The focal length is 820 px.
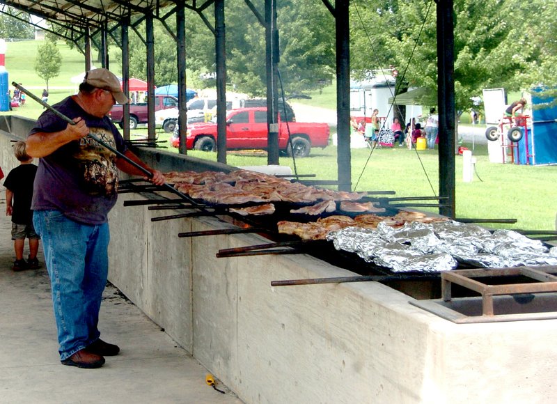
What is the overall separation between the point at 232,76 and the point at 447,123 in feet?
125

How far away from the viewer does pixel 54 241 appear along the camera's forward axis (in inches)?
217

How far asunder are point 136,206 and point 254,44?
122 feet

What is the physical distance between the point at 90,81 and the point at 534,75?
20.3 metres

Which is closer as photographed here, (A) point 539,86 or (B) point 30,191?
(B) point 30,191

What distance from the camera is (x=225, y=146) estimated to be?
56.3ft

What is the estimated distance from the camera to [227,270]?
537 cm

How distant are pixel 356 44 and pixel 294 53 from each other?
185 inches

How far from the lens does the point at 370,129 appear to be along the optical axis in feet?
119

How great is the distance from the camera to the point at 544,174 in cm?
2264

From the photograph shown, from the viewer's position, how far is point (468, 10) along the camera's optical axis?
31.2m

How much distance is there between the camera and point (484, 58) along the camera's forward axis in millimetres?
31750

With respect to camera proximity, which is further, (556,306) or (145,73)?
(145,73)

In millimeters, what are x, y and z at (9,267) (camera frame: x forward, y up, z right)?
(10125, -805, -3326)

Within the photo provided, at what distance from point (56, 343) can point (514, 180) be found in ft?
55.2

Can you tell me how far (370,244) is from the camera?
4445 mm

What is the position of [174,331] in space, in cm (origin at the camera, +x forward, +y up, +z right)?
(662, -104, -84)

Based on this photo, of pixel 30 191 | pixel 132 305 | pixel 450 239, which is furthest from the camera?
pixel 30 191

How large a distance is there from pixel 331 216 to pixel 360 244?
49.9 inches

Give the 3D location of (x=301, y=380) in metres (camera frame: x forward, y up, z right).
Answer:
(4.17, -0.91, 0.12)

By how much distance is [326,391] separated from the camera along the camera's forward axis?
3.87 m

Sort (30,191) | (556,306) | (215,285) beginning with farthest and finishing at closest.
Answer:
(30,191) → (215,285) → (556,306)

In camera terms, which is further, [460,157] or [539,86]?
[460,157]
